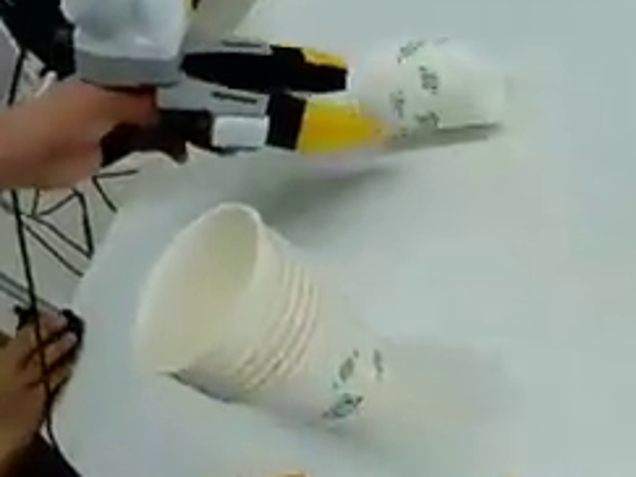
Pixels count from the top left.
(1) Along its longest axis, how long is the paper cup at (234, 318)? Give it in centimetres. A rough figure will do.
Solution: Approximately 11cm.
